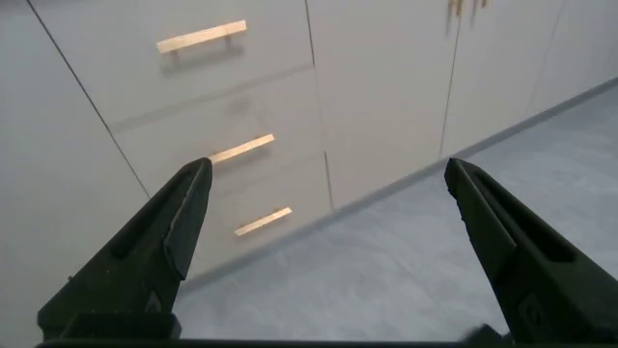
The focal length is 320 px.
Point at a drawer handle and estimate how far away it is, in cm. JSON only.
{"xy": [181, 42], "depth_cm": 50.1}
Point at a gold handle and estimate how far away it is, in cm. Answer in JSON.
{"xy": [263, 140], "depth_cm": 67.6}
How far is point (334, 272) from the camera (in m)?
0.809
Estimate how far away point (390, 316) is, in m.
0.734
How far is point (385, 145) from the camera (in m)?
0.889
